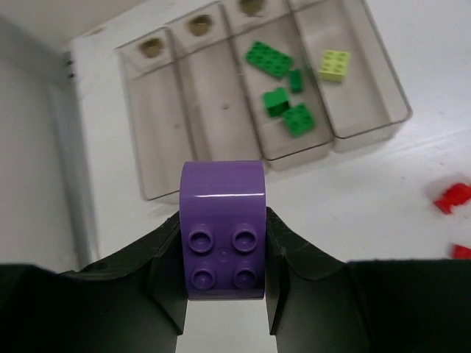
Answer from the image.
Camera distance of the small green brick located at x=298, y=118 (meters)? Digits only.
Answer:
0.357
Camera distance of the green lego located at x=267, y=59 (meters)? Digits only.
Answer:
0.393
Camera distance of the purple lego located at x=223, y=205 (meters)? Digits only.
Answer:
0.105
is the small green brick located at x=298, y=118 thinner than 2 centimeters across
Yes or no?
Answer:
No.
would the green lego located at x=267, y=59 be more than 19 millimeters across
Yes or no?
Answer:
Yes.
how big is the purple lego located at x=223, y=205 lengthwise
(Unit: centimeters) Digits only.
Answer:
5.6
